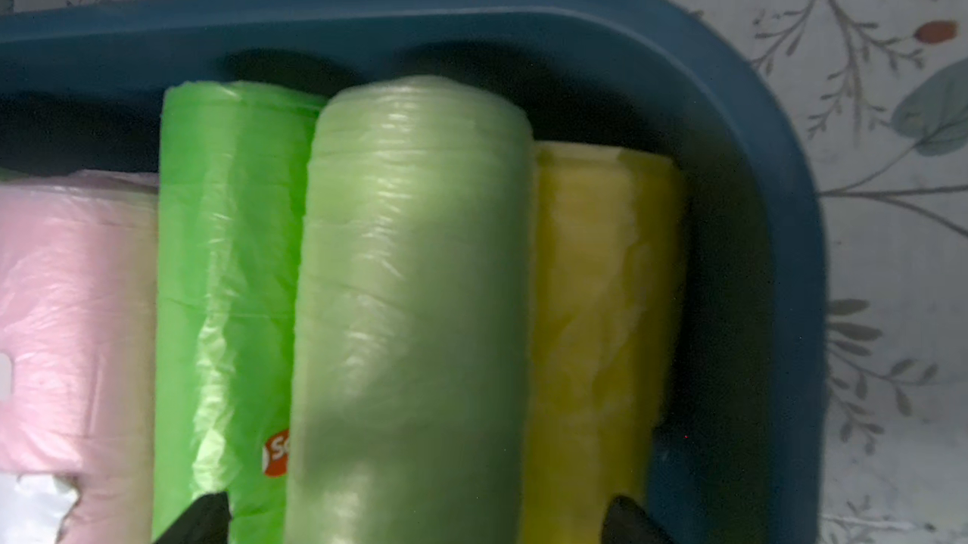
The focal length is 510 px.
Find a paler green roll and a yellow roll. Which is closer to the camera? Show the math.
Paler green roll: at (407, 422), depth ≈ 8.6 cm
Yellow roll: at (609, 195), depth ≈ 11.1 cm
Compare the depths: 8.6 < 11.1
Answer: paler green roll
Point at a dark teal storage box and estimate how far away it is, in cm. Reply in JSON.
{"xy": [39, 91], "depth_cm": 17.5}
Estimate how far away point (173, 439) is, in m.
0.11
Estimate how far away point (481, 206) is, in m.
0.09
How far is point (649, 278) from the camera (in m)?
0.11
